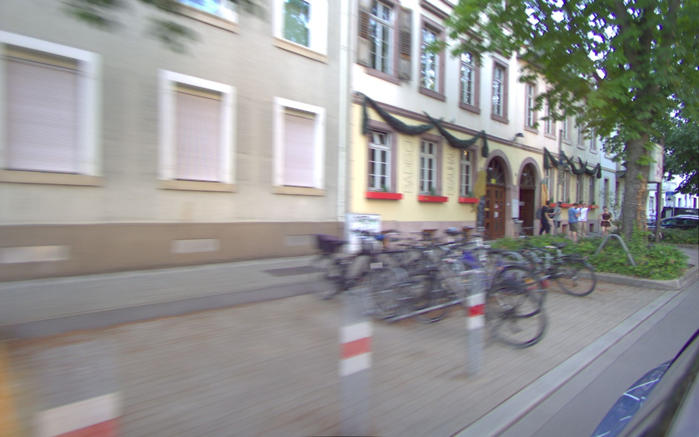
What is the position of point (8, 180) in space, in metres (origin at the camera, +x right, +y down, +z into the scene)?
(-5.34, -0.53, 5.74)

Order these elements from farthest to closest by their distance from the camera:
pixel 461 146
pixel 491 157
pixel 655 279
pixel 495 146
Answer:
1. pixel 491 157
2. pixel 495 146
3. pixel 461 146
4. pixel 655 279

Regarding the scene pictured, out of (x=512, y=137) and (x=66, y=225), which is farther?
(x=512, y=137)

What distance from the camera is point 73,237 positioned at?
624cm

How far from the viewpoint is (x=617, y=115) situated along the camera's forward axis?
9261mm

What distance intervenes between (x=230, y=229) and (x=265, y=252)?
39.7 inches

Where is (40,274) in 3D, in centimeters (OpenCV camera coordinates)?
(-503, 95, 597)

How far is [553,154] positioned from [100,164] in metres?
20.1

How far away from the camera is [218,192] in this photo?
312 inches

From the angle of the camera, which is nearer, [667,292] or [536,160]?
[667,292]

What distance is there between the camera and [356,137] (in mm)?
10470

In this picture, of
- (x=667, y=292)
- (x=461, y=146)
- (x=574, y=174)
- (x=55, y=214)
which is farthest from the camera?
(x=574, y=174)

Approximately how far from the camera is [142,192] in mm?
6962

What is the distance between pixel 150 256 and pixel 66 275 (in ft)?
4.34

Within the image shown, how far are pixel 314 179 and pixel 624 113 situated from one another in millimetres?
7640

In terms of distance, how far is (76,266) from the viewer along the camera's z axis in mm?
6287

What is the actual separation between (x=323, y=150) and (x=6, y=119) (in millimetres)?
6216

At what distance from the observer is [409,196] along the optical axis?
12005mm

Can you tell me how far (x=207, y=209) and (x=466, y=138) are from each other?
10023 mm

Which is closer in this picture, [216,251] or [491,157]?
[216,251]

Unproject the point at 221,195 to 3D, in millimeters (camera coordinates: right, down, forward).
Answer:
(-2709, -392, 7948)

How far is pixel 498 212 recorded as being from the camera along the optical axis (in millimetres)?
16422

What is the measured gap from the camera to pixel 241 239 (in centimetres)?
822
